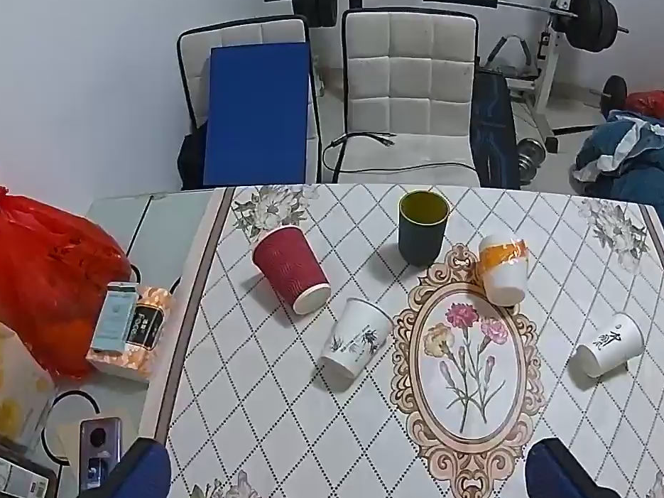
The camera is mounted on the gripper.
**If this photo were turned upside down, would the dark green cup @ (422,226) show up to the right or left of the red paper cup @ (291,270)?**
left

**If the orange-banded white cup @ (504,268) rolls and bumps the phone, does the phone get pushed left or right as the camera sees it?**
left

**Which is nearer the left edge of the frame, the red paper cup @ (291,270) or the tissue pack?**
the tissue pack

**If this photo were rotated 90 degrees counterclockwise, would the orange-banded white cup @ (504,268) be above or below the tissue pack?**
above

